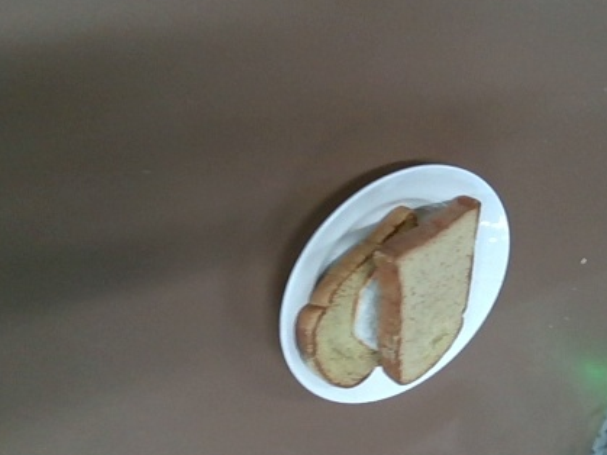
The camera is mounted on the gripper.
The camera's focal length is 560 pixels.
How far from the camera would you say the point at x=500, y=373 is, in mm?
Maybe 637mm.
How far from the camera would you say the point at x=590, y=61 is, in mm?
Maybe 499mm.
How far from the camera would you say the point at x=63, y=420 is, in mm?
Maybe 394mm.
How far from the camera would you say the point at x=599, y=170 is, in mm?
Maybe 569mm.
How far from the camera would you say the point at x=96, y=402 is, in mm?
Maybe 401mm.
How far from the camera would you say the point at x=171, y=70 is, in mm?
Maybe 339mm.
